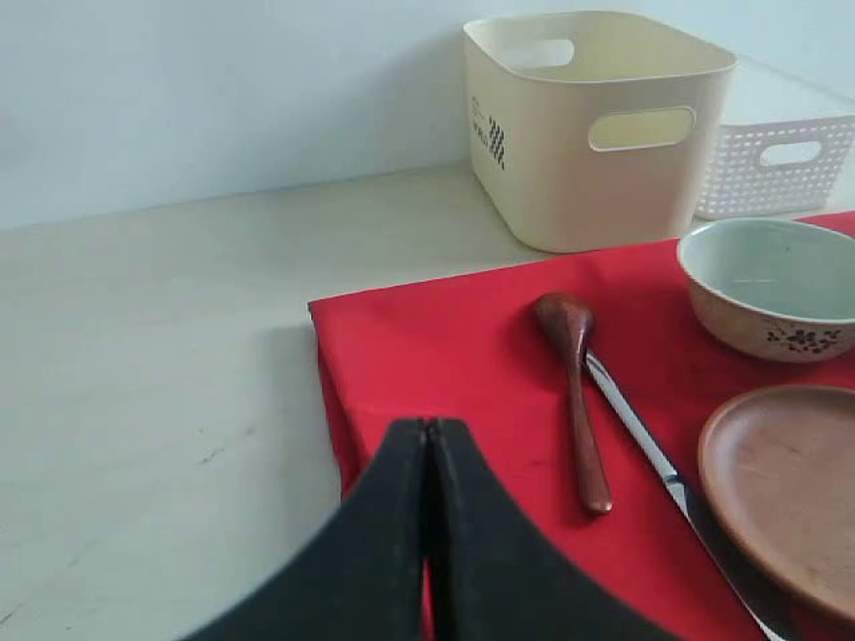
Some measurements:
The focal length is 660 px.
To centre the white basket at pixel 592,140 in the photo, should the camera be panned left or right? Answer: right
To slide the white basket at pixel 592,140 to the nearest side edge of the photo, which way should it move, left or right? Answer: right
